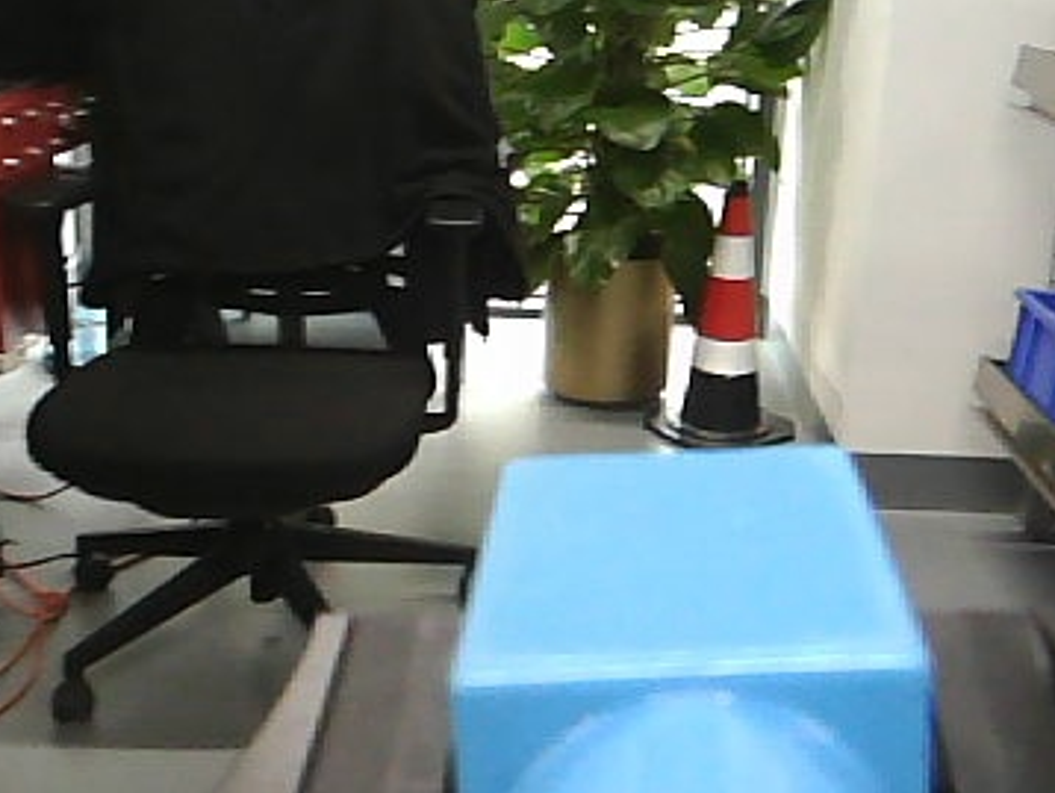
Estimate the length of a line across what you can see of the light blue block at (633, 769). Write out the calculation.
Actual size ≈ 2.8 cm
Endpoints: (457, 776), (928, 760)
Size in pixels = sqrt((928 - 457)^2 + (776 - 760)^2) = 471 px
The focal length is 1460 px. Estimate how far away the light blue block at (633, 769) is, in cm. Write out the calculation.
Distance = focal length * actual size / size in pixels = 1460 * 2.8 / 471 = 8.7 cm
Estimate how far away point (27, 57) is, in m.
2.19
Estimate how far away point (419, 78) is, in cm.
221.3
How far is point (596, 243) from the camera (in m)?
2.89
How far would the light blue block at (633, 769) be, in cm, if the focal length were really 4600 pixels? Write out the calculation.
Distance = focal length * actual size / size in pixels = 4600 * 2.8 / 471 = 27.3 cm
